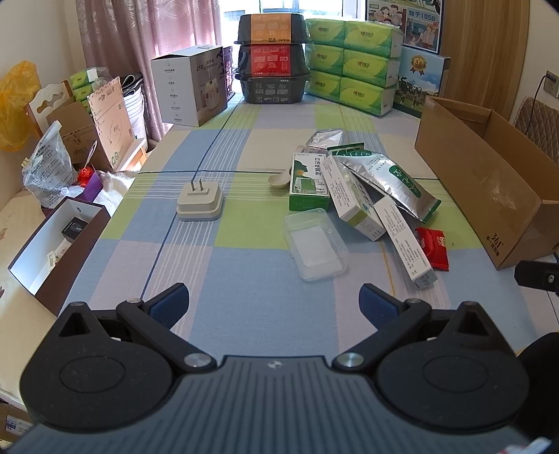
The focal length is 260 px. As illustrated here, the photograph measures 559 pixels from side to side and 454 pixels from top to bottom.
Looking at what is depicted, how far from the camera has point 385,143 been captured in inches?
20.24

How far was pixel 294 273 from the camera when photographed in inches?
11.55

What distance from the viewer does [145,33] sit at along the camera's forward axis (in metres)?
1.116

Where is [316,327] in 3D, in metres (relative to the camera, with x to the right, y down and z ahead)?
(0.042, 0.105, 0.244)

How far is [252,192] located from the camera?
1.315 feet

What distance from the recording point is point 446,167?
388 millimetres

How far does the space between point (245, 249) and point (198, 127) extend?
38.9 cm

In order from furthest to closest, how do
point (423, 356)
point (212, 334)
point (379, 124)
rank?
point (379, 124) → point (212, 334) → point (423, 356)

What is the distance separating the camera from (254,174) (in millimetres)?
436

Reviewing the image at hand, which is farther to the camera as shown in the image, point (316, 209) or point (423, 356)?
point (316, 209)

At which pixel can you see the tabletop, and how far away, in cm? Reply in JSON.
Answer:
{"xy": [245, 279], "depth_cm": 28.7}

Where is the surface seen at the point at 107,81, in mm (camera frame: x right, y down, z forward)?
(-891, -752, 1031)

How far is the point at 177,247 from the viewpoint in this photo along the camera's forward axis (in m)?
0.322

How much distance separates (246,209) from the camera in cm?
37.4

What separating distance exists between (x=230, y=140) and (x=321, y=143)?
0.195 metres

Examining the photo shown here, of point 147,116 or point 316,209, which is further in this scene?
point 147,116

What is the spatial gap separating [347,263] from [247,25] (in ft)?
1.984

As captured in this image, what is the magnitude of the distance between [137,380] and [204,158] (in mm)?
472
